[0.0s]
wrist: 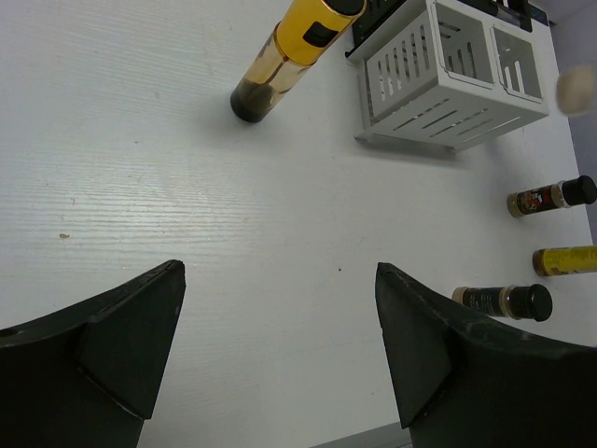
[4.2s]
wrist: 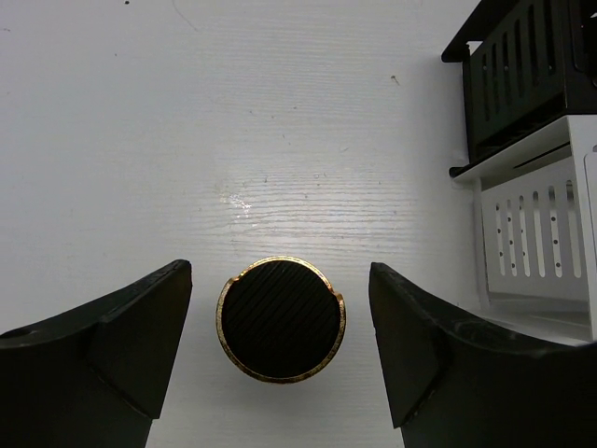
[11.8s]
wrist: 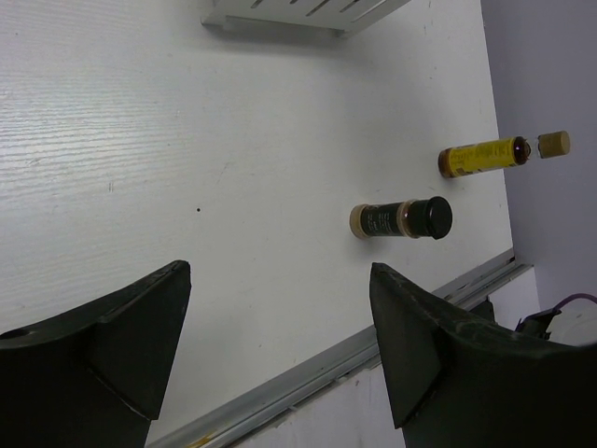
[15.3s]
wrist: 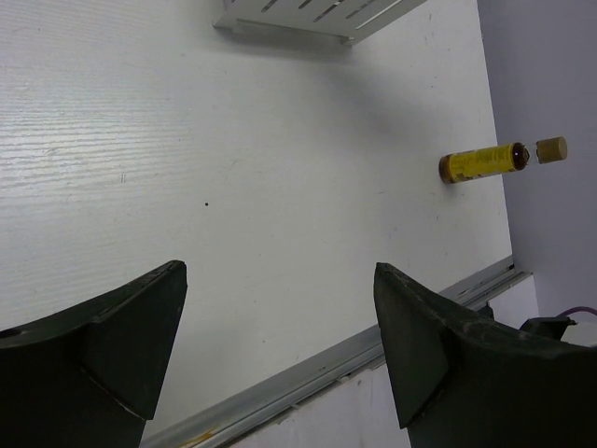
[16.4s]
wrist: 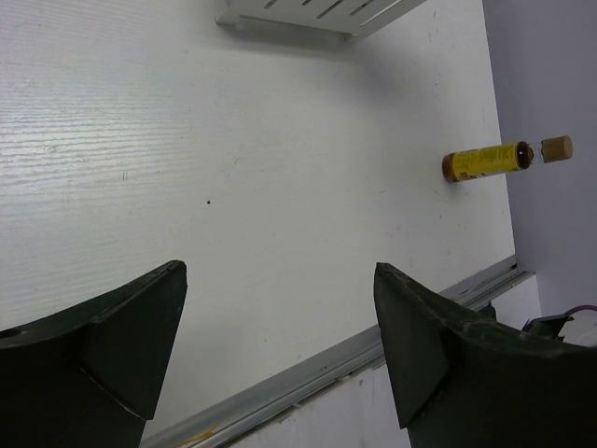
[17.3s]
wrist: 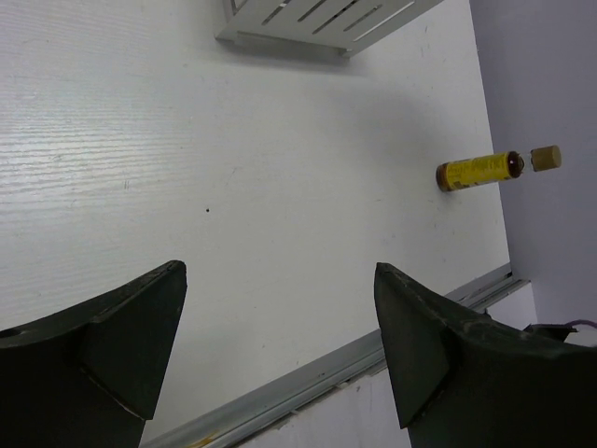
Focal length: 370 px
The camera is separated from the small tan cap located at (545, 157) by 443 millimetres.
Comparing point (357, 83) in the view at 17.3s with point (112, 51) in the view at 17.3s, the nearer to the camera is point (112, 51) in the view at 17.3s.
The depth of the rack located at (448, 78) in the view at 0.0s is 344 millimetres.
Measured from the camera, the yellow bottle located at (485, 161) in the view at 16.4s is 490 millimetres away.
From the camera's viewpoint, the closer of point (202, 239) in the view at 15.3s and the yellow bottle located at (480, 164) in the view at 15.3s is point (202, 239) in the view at 15.3s.
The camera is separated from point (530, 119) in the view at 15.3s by 660 millimetres.
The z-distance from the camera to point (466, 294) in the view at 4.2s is 291 millimetres.
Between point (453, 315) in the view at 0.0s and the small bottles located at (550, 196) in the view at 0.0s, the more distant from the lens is the small bottles located at (550, 196) in the view at 0.0s.
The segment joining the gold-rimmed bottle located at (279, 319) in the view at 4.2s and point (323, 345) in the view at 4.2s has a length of 17 millimetres.
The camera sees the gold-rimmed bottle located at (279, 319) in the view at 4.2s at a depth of 121 millimetres.
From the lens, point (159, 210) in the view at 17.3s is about 300 millimetres away.
